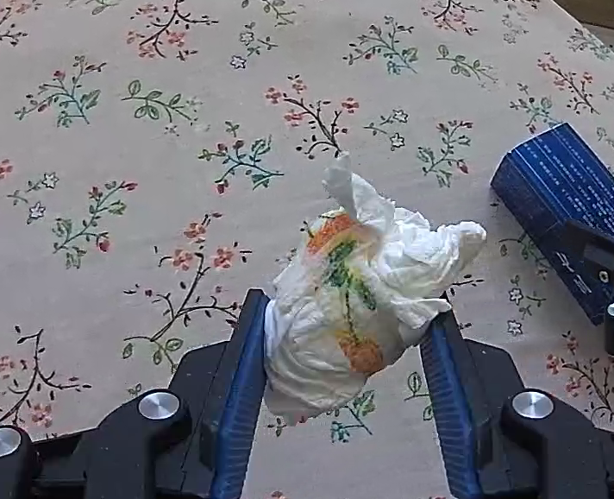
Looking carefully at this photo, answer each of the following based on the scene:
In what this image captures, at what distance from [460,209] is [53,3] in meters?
0.28

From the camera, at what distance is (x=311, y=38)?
0.31 metres

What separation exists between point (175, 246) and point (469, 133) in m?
0.18

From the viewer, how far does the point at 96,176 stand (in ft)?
0.84

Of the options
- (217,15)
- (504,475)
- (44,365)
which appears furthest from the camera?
(217,15)

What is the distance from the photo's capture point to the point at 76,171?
256 mm

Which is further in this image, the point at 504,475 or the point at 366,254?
the point at 366,254

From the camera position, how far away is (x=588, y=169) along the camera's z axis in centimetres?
25.5

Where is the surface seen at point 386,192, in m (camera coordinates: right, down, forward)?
(0.043, -0.030, 0.281)

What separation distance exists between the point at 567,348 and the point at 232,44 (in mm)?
260

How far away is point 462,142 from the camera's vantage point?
30.3 centimetres

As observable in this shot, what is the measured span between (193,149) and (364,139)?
9.5cm

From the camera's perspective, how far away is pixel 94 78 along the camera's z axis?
275 mm

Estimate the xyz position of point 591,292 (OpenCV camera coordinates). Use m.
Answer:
(0.151, 0.027, 0.257)

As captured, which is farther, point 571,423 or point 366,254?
point 366,254

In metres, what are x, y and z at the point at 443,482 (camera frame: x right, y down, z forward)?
(0.061, 0.111, 0.228)

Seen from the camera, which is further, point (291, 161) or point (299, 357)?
point (291, 161)

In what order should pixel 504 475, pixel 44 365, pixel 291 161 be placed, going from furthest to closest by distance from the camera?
pixel 291 161
pixel 44 365
pixel 504 475

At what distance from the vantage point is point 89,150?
0.858 feet

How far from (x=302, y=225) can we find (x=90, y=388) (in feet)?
0.43

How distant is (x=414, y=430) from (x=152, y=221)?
0.523 ft

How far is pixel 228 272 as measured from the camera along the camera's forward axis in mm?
252

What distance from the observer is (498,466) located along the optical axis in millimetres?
70
